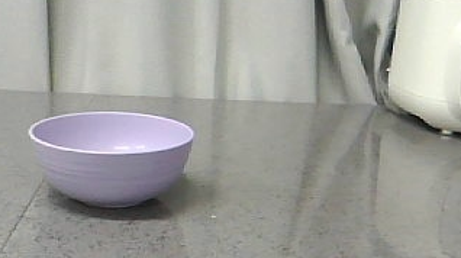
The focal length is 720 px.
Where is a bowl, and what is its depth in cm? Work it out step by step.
Pixel: (105, 158)
Edge pixels: (38, 159), (186, 159)
Size in pixels = 186 - 38 = 148 px
Real size ≈ 11.3 cm
Distance = focal length · real size / size in pixels = 720 · 11.3 / 148 = 55.0 cm
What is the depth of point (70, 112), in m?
0.907
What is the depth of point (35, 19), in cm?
98.5
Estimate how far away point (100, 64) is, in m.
1.026
